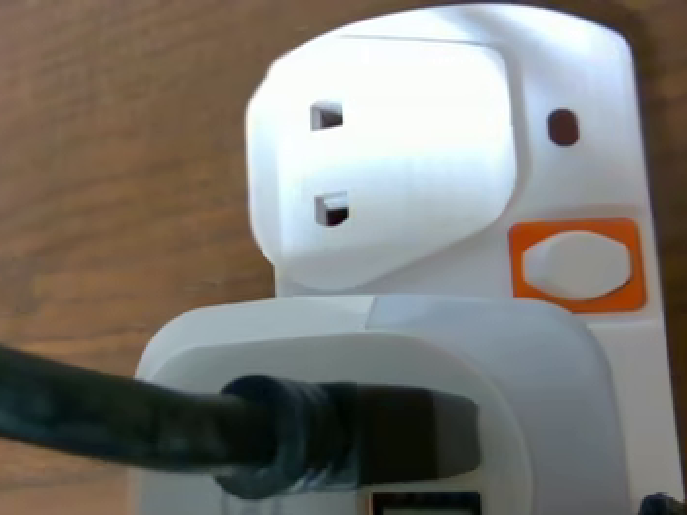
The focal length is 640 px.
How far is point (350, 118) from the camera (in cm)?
11.5
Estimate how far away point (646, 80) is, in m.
0.12
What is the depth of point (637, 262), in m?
0.10
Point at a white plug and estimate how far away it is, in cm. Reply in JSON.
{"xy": [453, 227], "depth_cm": 10.7}
